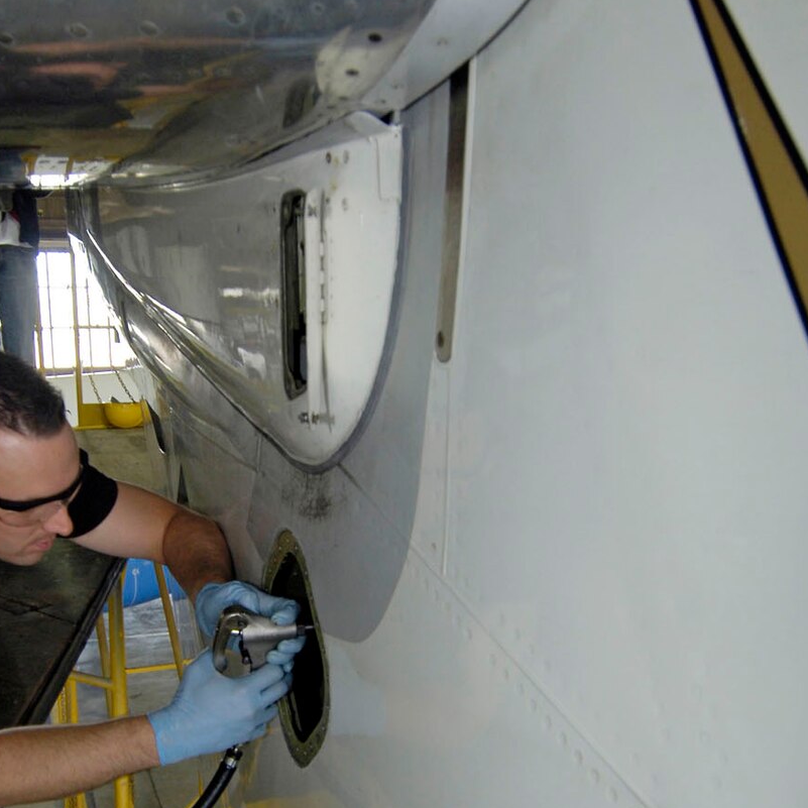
<question>how wide the blue nitrile glove near column 215, row 709 is?
(A) 0.12 m (B) 0.18 m (C) 0.43 m (D) 0.28 m</question>
<answer>(A) 0.12 m</answer>
<question>How much distance separates the camera from the open access port near column 308, row 661?
(A) 2.83 m (B) 0.78 m (C) 1.49 m</question>
<answer>(C) 1.49 m</answer>
<question>How long does the open access port near column 308, row 661 measure from end to end?
(A) 0.28 m (B) 0.15 m</question>
<answer>(A) 0.28 m</answer>
